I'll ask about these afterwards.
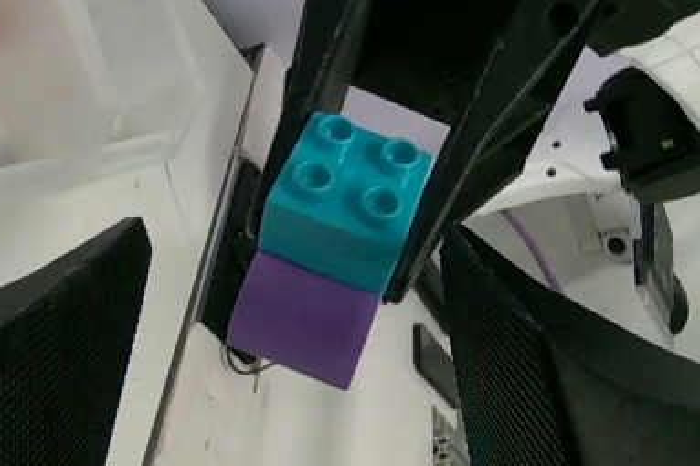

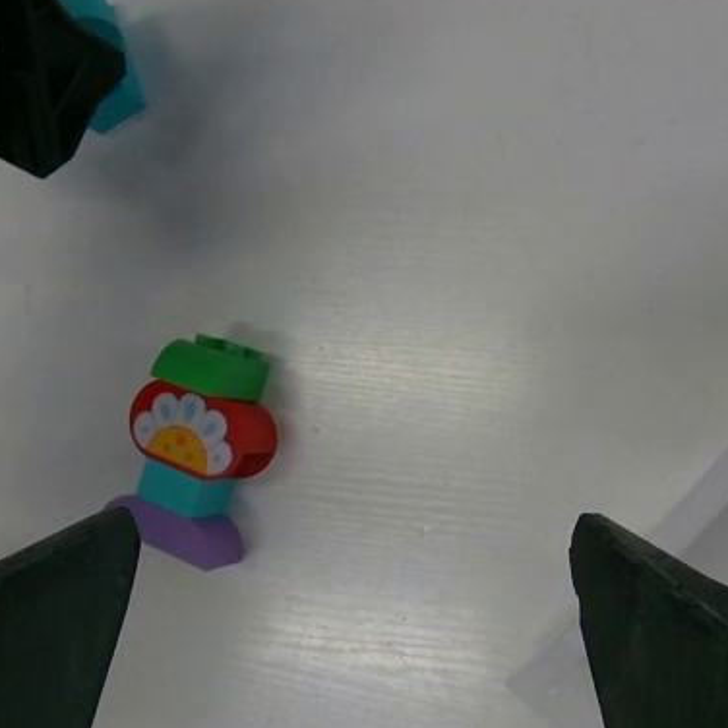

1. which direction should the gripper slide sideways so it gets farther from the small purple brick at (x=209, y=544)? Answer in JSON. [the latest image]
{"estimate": "right"}
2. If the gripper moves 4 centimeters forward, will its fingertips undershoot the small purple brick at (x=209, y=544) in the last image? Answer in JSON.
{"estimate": true}
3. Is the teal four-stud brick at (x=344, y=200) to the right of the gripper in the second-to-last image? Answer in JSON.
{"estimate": true}
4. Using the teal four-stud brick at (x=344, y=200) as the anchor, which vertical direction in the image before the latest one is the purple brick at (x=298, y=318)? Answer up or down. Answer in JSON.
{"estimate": "down"}
